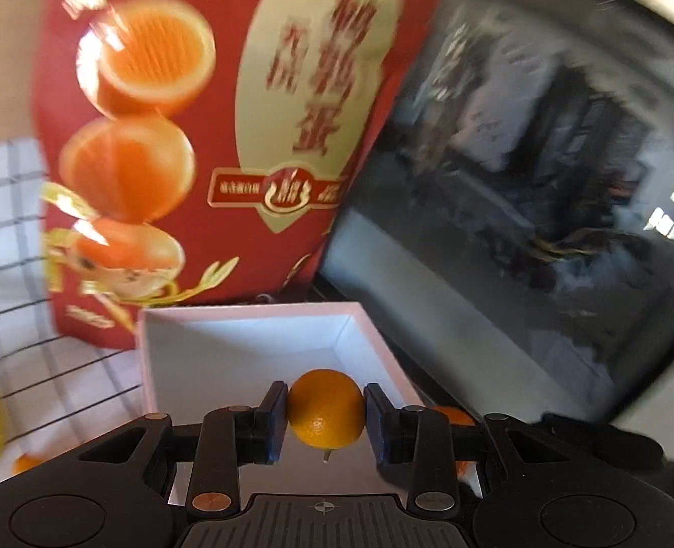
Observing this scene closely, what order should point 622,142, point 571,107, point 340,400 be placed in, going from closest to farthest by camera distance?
point 340,400, point 571,107, point 622,142

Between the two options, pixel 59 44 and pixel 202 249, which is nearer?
pixel 59 44

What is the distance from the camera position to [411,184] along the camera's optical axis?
386 mm

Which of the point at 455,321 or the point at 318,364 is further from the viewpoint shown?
the point at 318,364

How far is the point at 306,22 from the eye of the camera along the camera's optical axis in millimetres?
195

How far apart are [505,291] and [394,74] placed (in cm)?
22.5

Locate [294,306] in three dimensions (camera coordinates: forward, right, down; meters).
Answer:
(0.312, -0.036, 0.027)

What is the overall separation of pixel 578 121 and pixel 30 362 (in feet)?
1.698

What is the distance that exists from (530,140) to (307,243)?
201mm

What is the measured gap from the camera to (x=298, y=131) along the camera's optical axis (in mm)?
239

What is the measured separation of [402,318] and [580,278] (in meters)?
0.193

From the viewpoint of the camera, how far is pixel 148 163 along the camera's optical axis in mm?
198

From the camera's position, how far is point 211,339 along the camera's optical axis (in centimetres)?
28.7

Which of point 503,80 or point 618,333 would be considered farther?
point 618,333

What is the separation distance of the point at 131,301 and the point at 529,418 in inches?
13.38

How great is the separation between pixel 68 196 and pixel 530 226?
361 mm

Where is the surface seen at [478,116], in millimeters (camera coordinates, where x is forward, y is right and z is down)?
(272, 114, -128)

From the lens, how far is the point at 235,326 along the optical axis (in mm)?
292

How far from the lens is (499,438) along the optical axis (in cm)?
7.9

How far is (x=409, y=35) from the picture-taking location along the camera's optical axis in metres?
0.250

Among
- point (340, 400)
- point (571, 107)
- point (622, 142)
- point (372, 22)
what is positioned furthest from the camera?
point (622, 142)

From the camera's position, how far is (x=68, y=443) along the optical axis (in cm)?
20.2

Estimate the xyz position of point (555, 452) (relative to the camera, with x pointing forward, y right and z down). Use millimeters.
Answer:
(70, 51, 40)
